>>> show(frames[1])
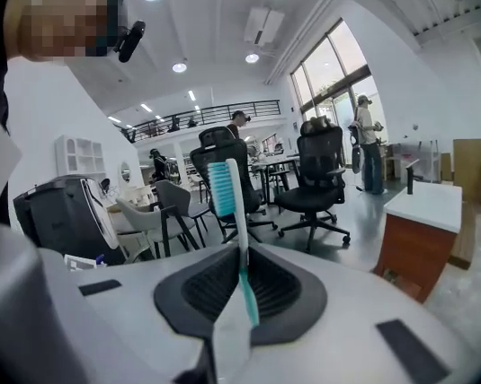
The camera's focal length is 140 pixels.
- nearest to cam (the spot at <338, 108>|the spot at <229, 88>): spot at <338, 108>
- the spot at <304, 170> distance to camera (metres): 1.35
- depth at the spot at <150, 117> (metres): 5.10
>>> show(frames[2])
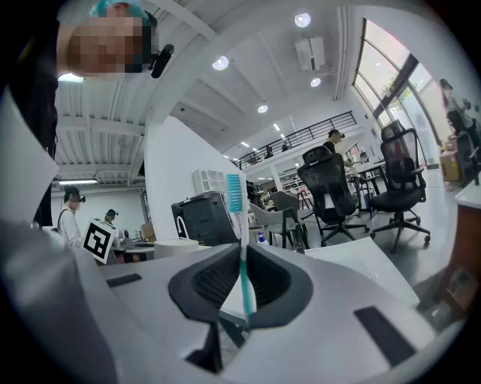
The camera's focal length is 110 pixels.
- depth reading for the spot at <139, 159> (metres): 2.20
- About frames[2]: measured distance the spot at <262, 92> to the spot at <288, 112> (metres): 1.76
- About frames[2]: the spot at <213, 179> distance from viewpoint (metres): 3.16
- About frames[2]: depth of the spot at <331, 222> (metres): 1.04
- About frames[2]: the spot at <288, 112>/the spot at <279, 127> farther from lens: spot at <279, 127>
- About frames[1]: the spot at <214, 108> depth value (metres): 5.43
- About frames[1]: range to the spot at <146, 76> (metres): 3.84
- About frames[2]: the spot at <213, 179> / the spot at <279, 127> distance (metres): 5.47
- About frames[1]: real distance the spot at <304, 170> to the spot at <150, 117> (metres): 6.96
